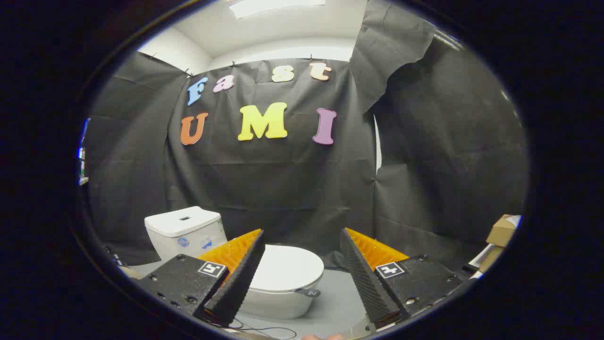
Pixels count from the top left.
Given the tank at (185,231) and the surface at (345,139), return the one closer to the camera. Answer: the tank at (185,231)
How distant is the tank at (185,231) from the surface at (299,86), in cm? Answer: roughly 128.7 cm
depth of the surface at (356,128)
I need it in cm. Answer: roughly 97.0 cm
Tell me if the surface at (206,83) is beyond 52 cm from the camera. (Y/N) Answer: Y
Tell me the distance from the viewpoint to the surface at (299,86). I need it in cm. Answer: roughly 103.3 cm
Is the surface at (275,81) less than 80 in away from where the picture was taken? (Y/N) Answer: Y
